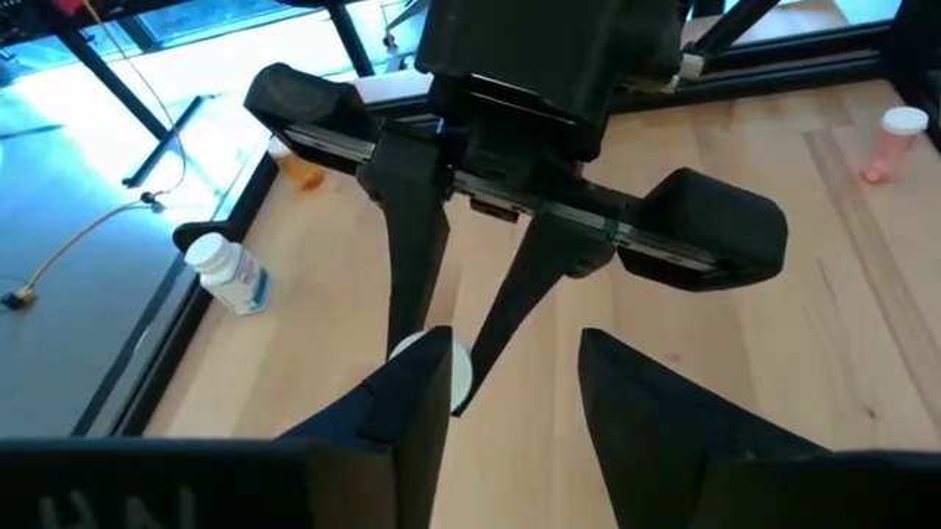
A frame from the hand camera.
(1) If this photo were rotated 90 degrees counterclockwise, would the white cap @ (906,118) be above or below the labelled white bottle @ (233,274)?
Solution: Above.
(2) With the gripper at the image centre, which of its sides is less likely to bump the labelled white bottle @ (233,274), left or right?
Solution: Right.
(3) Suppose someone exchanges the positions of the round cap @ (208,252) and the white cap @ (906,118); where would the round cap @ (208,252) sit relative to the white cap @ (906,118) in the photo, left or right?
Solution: Right.
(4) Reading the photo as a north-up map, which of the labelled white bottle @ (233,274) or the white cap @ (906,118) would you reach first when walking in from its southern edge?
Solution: The labelled white bottle.
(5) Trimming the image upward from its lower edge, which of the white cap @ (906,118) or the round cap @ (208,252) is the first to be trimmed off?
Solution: The round cap.
